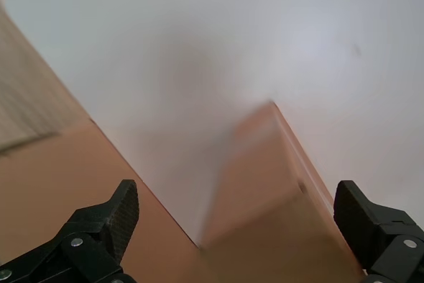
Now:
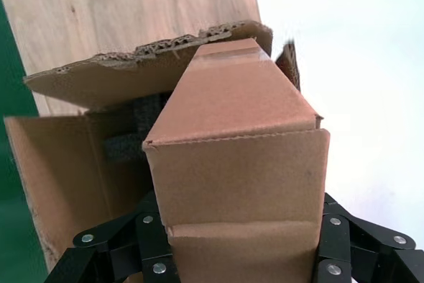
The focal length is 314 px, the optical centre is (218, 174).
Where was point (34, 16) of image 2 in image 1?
out of view
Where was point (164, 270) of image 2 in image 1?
on the gripper
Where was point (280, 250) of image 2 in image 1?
moved
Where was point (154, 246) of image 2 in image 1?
on the gripper
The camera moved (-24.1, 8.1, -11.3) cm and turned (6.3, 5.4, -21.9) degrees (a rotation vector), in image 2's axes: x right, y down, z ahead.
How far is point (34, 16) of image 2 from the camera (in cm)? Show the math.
Same point in image 1: out of view, so can't triangulate
Estimated depth ≈ 48.7 cm
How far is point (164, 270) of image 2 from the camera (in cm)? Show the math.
Same point in image 1: it moves with the camera, so can't triangulate
Estimated depth ≈ 10.0 cm
